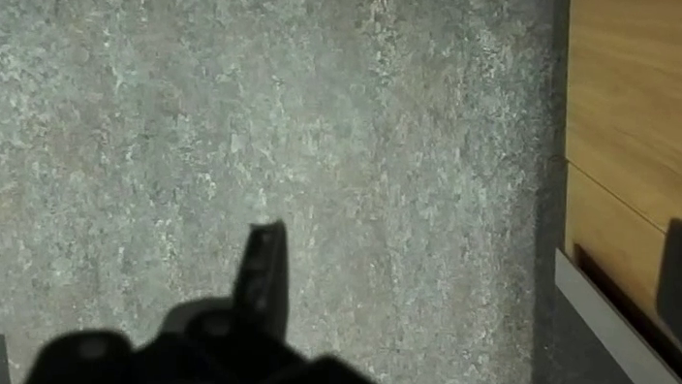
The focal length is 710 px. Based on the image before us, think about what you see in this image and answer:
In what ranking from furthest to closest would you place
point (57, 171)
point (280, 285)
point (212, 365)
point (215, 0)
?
point (57, 171) > point (215, 0) > point (280, 285) > point (212, 365)

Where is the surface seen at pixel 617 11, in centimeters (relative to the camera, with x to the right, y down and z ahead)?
(25.4, -16.7, 65.0)

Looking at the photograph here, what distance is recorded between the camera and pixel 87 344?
0.108 metres

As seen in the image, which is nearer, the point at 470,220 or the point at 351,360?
the point at 470,220

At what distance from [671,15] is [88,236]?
0.757 m

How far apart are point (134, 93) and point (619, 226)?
0.601 meters

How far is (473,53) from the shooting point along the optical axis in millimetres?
894

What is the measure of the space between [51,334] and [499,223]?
2.106 ft

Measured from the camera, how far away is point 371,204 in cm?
95.6

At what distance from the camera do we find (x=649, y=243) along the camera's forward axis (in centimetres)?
62.0

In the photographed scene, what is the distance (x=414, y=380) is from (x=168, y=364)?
96.5 cm

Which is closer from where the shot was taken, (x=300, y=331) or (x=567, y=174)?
(x=567, y=174)

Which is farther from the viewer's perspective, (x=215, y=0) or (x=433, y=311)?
(x=433, y=311)

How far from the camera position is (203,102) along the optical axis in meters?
0.915

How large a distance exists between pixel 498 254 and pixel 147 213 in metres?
0.479

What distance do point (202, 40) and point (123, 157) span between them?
190mm

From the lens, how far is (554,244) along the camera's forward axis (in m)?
0.966

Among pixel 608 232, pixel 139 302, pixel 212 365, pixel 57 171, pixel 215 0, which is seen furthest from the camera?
pixel 139 302

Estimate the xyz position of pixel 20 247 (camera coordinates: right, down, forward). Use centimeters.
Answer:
(-43.6, 7.6, 96.7)

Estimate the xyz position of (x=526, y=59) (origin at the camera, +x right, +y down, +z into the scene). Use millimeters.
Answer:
(234, -167, 894)

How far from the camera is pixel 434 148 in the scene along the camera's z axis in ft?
3.055

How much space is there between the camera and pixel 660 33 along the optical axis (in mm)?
573

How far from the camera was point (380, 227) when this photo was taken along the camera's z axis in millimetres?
967
